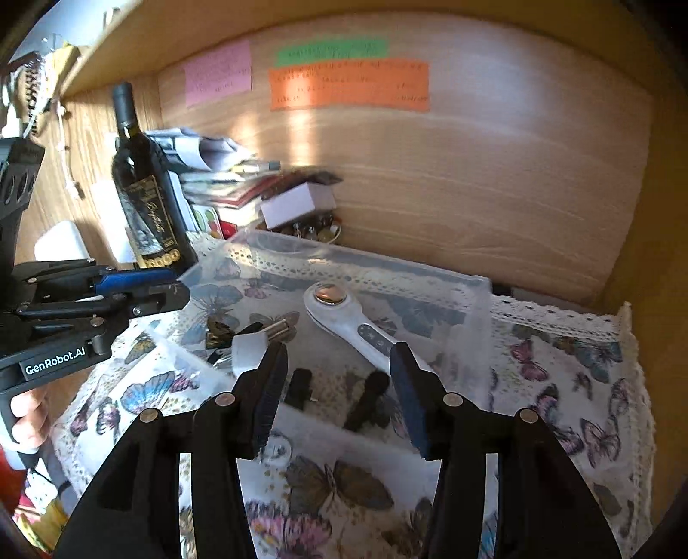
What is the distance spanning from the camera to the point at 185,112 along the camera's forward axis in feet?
1.093

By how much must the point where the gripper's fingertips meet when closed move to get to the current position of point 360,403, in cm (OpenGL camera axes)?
(1.7, -5.7, -6.5)

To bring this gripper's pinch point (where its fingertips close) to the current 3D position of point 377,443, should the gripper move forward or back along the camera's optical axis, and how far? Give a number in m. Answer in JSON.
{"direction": "forward", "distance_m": 0.040}

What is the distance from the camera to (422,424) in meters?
0.068

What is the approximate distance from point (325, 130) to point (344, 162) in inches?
2.00

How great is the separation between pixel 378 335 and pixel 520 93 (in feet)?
0.992

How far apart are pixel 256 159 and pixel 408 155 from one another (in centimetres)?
21.4

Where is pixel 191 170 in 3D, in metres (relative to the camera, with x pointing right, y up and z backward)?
(-0.187, 0.148, -0.280)

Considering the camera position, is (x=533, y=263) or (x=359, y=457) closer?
(x=359, y=457)

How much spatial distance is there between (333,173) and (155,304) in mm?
279

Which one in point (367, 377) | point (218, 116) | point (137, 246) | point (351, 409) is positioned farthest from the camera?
point (218, 116)

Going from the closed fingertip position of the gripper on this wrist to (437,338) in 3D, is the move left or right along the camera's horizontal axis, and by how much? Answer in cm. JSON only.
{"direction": "right", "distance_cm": 9.7}

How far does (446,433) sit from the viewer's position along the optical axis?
0.205ft

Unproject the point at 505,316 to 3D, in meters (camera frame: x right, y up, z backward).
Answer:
(0.190, -0.035, -0.257)

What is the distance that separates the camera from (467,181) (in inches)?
10.62

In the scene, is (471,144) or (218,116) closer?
(471,144)

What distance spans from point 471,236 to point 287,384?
0.910ft

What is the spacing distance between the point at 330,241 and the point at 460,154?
0.619 ft

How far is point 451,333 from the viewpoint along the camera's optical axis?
248mm

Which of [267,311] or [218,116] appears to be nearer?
[267,311]

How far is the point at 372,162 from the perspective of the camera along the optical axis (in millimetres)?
303

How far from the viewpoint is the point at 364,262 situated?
11.05 inches

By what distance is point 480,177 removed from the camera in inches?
10.26

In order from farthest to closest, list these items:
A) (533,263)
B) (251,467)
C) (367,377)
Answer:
(533,263), (367,377), (251,467)

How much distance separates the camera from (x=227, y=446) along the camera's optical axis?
0.056m

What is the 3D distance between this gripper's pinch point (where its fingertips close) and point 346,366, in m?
0.101

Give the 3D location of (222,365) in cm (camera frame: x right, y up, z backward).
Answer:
(-10.6, -7.3, -22.1)
